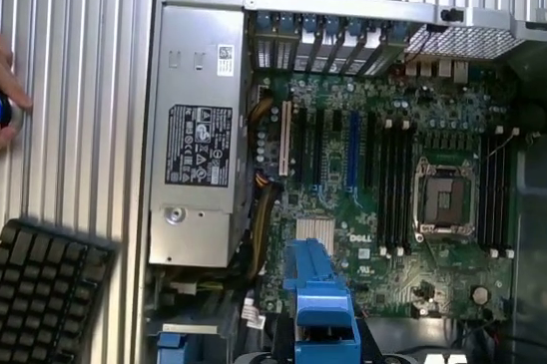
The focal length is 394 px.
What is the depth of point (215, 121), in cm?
31.7
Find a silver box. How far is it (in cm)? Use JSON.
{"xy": [196, 134], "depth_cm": 31.6}
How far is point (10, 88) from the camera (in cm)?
45.4
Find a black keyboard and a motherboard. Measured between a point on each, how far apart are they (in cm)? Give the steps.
Black keyboard: at (31, 325), depth ≈ 43.6 cm
Motherboard: at (390, 194), depth ≈ 47.3 cm
Offset across the image ≈ 43.6 cm
Depth offset = 47.3 - 43.6 = 3.7 cm
Distance = √(offset across the image² + depth offset²) = √(43.6² + 3.7²) = 43.8 cm
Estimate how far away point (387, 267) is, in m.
0.472
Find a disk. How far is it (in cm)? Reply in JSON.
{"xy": [324, 325], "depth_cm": 11.2}
